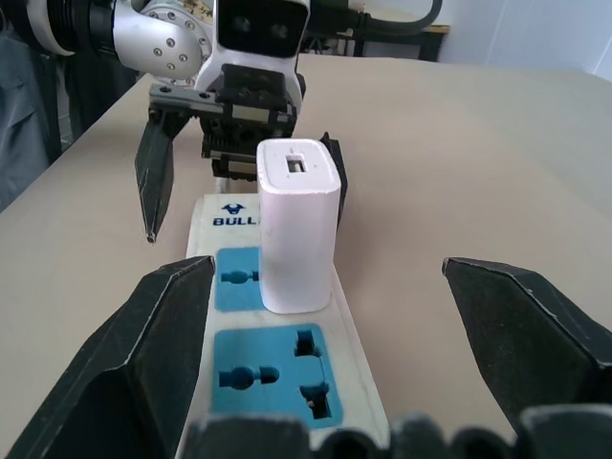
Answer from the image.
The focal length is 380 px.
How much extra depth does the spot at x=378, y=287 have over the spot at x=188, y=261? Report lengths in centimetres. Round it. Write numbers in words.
Nine centimetres

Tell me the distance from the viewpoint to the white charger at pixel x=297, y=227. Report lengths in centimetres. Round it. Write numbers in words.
Eleven centimetres

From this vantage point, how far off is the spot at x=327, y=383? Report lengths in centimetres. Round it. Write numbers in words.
Eleven centimetres

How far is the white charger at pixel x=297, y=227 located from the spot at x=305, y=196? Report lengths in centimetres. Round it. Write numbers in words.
One centimetre

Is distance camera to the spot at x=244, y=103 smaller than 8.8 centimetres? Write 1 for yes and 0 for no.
0

